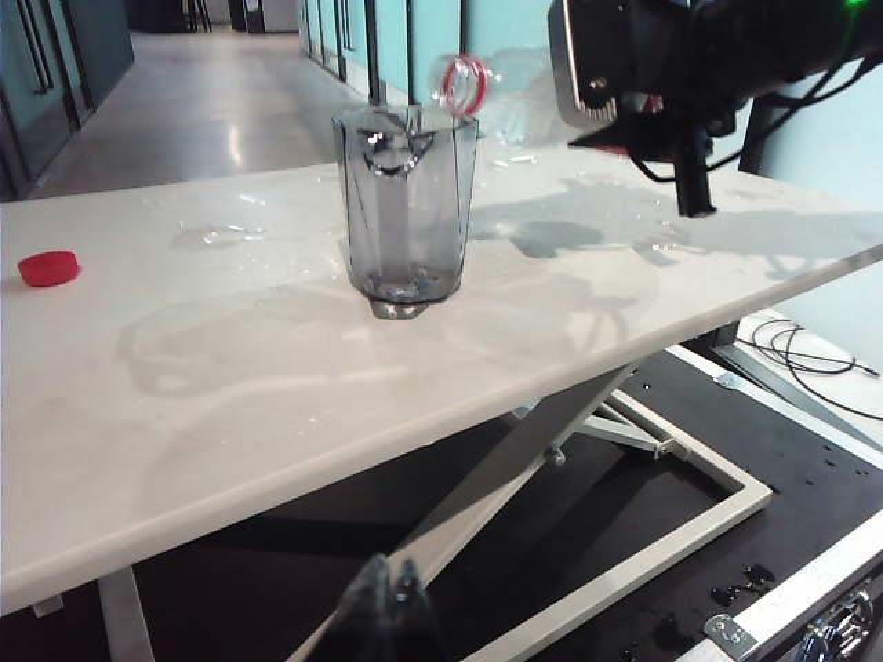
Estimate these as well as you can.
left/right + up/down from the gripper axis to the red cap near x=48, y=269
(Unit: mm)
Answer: You'd move 246 millimeters left and 77 millimeters down.
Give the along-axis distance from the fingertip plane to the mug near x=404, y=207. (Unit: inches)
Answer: Still 10.2 inches.
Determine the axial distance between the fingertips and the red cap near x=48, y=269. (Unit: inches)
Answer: Around 11.7 inches to go.
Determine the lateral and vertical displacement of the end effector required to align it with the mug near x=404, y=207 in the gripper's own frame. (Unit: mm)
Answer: You'd move 19 millimeters left and 24 millimeters down.
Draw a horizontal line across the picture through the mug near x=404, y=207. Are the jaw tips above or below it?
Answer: In the picture, the jaw tips are below the mug near x=404, y=207.
